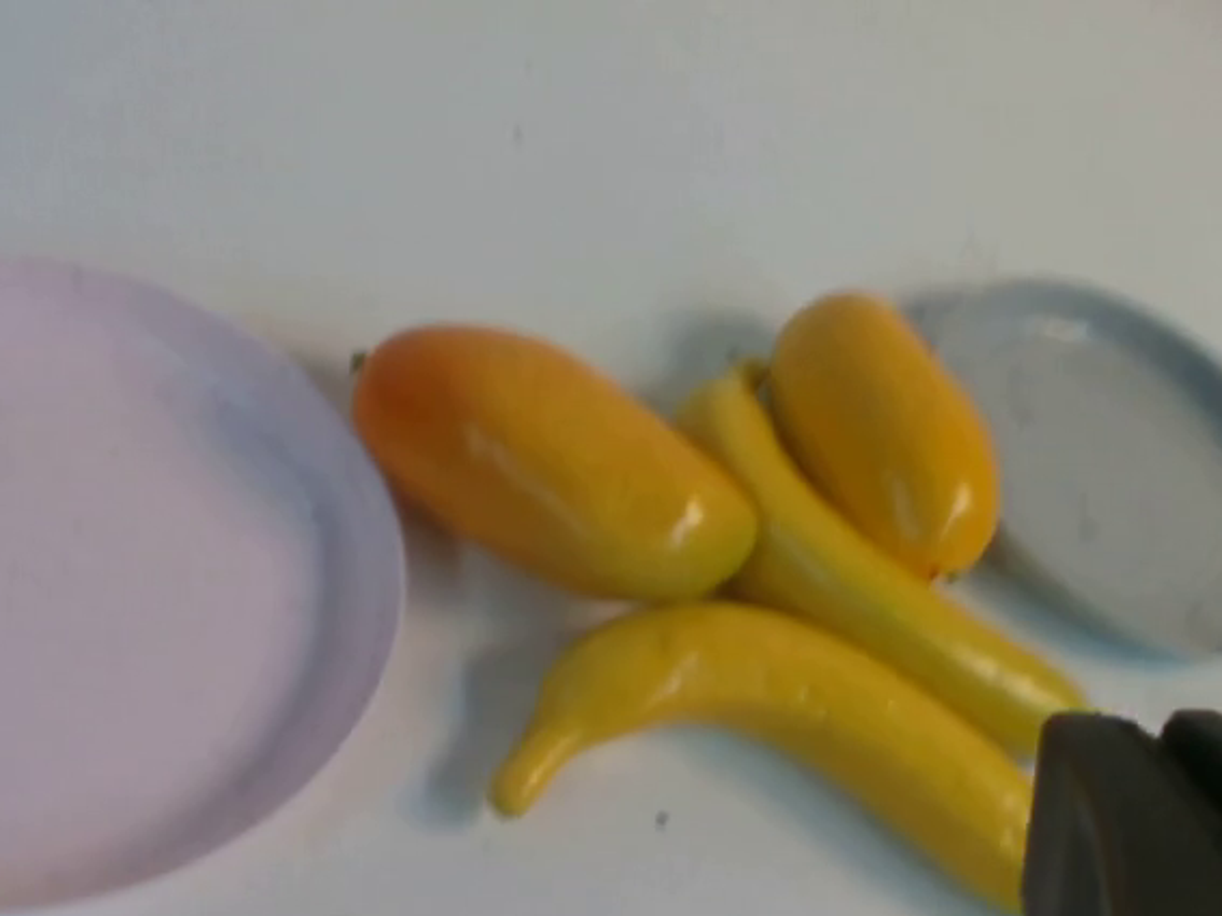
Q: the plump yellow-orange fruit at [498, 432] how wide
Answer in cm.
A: About 5.8 centimetres, judging by the image.
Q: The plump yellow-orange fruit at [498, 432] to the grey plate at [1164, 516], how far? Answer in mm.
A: Looks like 286 millimetres.
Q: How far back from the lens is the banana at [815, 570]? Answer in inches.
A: 15.0 inches, roughly.
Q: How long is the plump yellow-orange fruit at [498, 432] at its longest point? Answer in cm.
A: I make the plump yellow-orange fruit at [498, 432] about 11.7 centimetres.
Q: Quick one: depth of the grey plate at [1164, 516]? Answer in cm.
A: Roughly 50.2 centimetres from the viewpoint.
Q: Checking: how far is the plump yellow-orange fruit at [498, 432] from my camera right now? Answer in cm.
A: Close to 34.5 centimetres.
